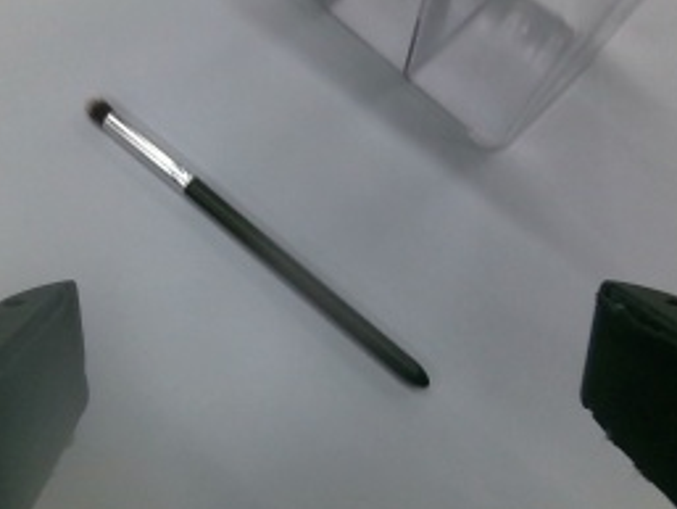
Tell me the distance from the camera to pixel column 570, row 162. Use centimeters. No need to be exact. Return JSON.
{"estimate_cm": 20}

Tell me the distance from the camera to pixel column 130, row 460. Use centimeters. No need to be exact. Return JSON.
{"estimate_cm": 18}

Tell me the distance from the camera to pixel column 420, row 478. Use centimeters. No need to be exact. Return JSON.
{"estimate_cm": 18}

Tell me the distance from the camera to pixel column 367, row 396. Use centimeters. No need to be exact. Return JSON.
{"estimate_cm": 18}

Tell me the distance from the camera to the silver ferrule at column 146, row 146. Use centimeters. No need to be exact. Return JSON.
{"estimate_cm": 20}

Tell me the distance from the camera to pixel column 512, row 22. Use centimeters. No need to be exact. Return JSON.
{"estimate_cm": 21}

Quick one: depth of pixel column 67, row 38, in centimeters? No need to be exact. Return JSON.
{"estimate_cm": 21}

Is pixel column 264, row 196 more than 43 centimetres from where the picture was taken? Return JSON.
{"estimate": false}

